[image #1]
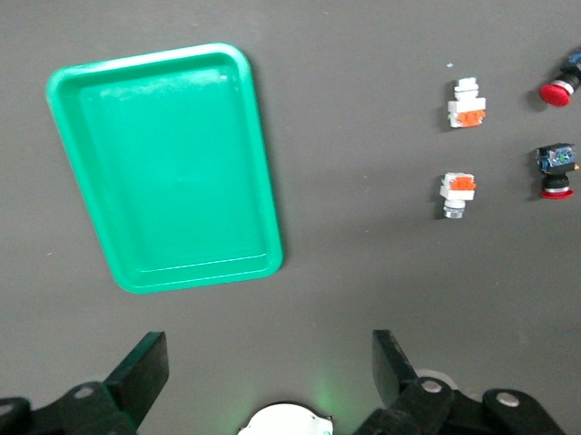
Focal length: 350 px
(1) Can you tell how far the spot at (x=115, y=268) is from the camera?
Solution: 54 cm
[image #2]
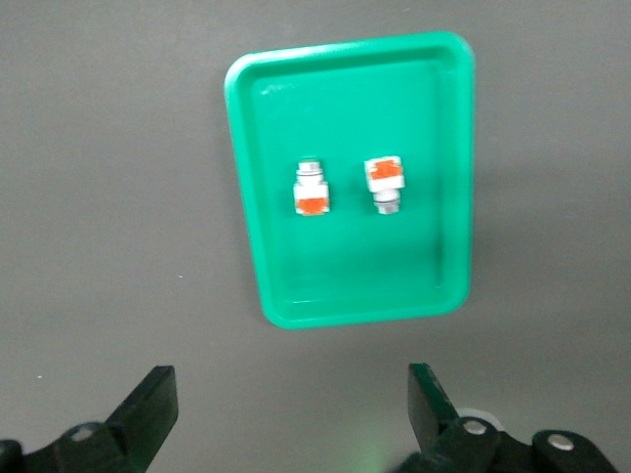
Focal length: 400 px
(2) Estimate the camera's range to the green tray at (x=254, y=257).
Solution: 48 cm
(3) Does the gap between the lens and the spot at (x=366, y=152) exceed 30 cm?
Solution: yes
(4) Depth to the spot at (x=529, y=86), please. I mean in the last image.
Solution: 45 cm
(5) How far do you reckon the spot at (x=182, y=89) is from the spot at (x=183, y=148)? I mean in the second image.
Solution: 7 cm
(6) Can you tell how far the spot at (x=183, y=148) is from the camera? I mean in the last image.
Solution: 47 cm
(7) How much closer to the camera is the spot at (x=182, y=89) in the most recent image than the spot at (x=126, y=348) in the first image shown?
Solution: 18 cm
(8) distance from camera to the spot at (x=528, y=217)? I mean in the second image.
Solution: 50 cm
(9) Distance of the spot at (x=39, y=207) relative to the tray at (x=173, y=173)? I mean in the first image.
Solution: 22 cm
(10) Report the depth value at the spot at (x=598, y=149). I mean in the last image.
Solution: 47 cm
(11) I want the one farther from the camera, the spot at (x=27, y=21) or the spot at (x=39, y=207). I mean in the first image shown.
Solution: the spot at (x=39, y=207)
